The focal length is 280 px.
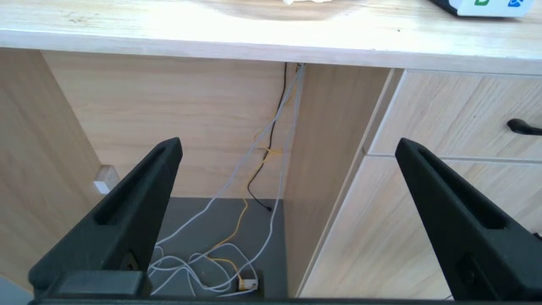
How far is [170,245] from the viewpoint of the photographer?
1089mm

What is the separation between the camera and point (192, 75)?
0.80 meters

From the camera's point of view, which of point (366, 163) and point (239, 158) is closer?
point (366, 163)

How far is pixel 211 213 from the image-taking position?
46.02 inches

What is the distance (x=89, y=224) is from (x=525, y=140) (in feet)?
1.81

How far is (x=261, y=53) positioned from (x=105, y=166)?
1.00m

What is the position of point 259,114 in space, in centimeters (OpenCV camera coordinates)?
(-3.4, -13.6, 90.3)

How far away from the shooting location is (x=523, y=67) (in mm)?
312

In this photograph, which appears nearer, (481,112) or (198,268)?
(481,112)

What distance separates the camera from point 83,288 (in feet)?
0.20

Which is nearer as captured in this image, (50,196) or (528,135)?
(528,135)

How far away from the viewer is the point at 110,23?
298 mm

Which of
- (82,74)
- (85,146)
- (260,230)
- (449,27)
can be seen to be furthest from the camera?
(260,230)

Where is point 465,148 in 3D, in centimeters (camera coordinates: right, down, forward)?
(30.2, -1.3, 42.8)

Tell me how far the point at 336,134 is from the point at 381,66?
0.20m

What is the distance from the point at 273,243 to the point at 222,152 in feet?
1.38

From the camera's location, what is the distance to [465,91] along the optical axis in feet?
1.11

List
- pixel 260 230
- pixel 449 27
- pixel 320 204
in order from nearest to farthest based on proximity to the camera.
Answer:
pixel 449 27 → pixel 320 204 → pixel 260 230

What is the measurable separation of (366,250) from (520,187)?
30.9 centimetres

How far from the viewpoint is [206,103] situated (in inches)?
34.26

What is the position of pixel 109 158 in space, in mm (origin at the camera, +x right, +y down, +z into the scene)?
(-609, 4, 1053)

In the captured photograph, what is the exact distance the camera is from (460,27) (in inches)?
12.55

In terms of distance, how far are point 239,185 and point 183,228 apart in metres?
0.28
